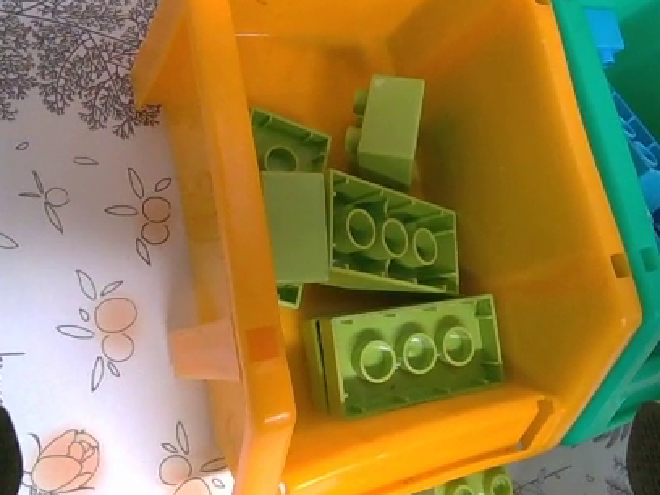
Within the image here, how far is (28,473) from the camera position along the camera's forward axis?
0.590ft

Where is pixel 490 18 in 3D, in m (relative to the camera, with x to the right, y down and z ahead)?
(0.054, -0.077, 0.209)

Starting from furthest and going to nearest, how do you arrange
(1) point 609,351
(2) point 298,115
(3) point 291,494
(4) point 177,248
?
(2) point 298,115 → (4) point 177,248 → (1) point 609,351 → (3) point 291,494

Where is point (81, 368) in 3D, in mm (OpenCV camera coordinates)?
(-75, 36, 191)

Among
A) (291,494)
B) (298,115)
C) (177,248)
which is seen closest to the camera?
(291,494)

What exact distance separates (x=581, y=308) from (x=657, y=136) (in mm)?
142

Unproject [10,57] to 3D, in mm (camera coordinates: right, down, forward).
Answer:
(-105, -62, 198)

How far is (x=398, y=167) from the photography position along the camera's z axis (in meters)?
0.22

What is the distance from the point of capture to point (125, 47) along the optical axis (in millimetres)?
215

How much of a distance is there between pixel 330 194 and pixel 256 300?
0.06 m

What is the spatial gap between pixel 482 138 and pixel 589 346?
7.7 cm

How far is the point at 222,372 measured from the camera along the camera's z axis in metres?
0.16

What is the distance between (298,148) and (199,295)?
62 millimetres

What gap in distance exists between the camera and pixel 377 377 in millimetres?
202

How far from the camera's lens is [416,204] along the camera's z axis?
21.3 cm

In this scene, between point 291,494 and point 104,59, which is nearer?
point 291,494

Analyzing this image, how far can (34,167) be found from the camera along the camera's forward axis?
7.68 inches

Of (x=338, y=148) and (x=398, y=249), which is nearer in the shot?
(x=398, y=249)

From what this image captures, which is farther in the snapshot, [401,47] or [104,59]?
[401,47]

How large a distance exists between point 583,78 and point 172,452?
6.83 inches

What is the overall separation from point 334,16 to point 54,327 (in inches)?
5.72

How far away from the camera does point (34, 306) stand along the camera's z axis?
0.618 ft

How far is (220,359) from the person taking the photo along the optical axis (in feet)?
0.51
